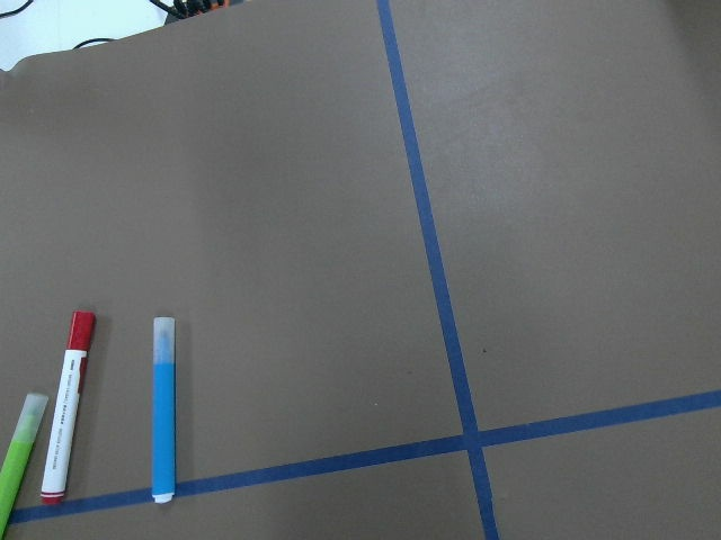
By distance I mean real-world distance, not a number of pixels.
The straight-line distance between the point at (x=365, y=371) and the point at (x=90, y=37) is 54.1 cm.
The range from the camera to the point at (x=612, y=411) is 34.3 cm.
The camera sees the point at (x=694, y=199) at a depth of 36.5 cm.
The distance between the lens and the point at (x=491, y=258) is 37.9 cm.
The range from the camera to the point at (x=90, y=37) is 62.3 cm.
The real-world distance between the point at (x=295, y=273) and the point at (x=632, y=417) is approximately 25.5 cm.
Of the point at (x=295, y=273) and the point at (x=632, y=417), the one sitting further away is the point at (x=295, y=273).
